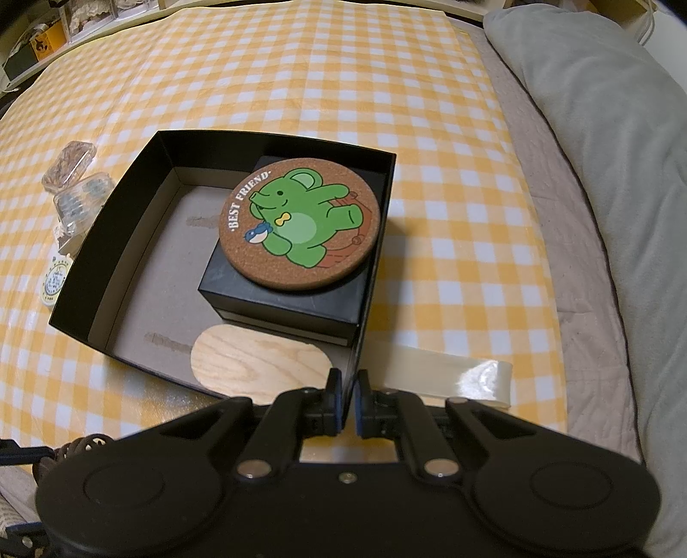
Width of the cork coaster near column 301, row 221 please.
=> about 0.096 m
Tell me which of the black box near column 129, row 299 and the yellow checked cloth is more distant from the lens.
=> the yellow checked cloth
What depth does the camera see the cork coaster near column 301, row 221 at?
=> about 0.180 m
